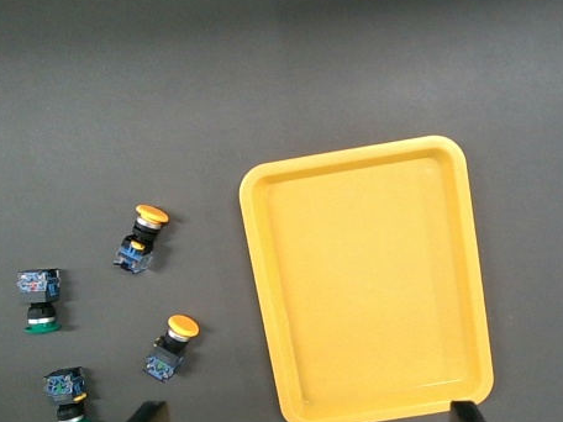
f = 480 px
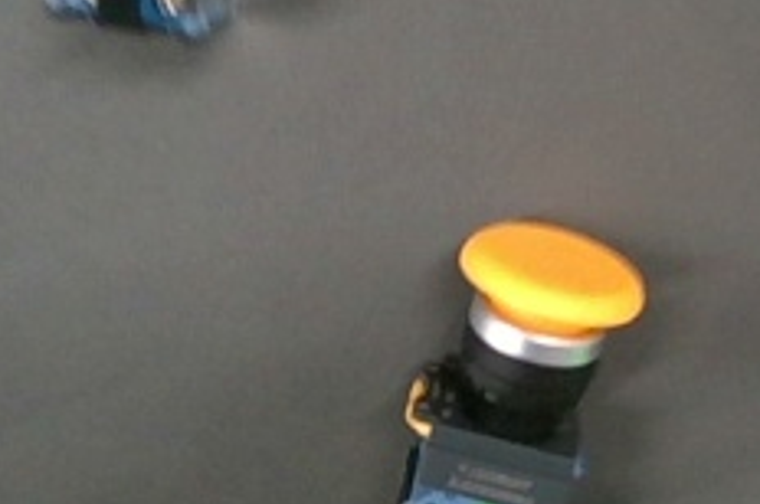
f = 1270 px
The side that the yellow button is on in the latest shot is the right.
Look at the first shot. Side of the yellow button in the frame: left.
